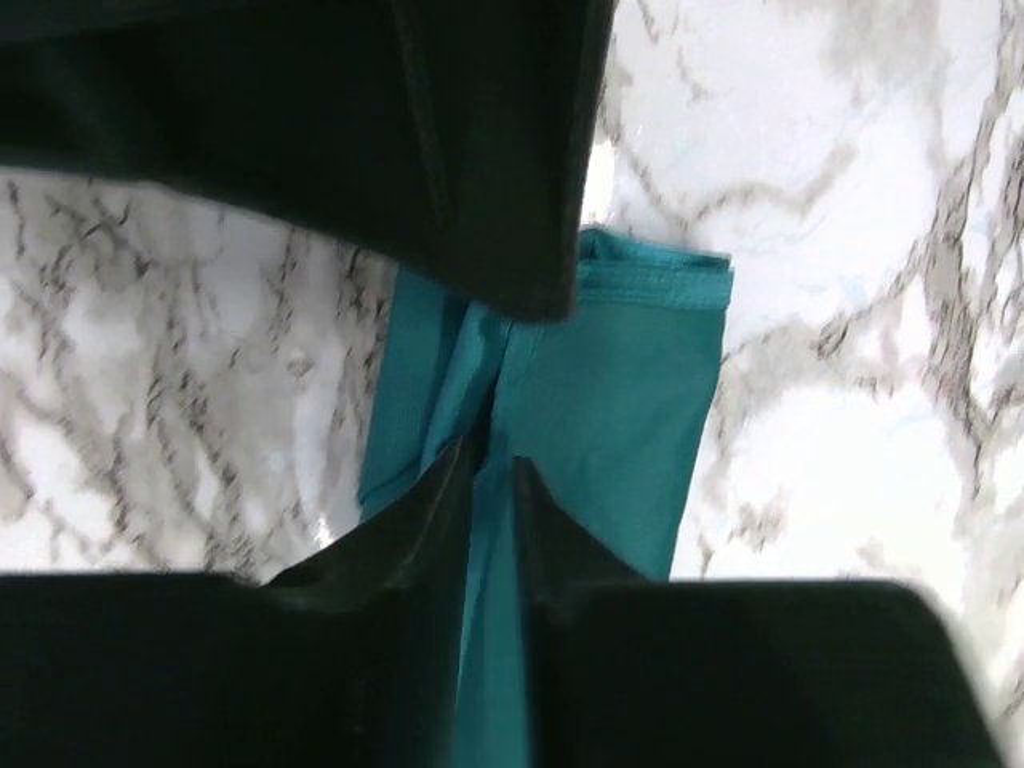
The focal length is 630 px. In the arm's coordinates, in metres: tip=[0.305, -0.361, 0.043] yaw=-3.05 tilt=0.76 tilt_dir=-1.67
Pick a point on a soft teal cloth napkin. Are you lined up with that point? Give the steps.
Soft teal cloth napkin: pixel (599, 396)
Going straight down, the gripper lands at: (486, 465)
Error right in the image ≈ 0.030 m
Error up in the image ≈ 0.015 m
Image right, in the arm's axes = (cos(yaw), sin(yaw)) = (cos(-3.05), sin(-3.05)) = (-0.996, -0.091)
Image up, in the arm's axes = (-sin(yaw), cos(yaw)) = (0.091, -0.996)
Move = error right * image right + error up * image up = 0.030 * (-0.996, -0.091) + 0.015 * (0.091, -0.996) = (-0.029, -0.018) m
Target = tip + move = (0.305, -0.361) + (-0.029, -0.018) = (0.276, -0.379) m
Length of the move = sqrt((-0.029)^2 + (-0.018)^2) = 0.034 m
Lined up (within 0.02 m)? 0.034 >= 0.02, so no
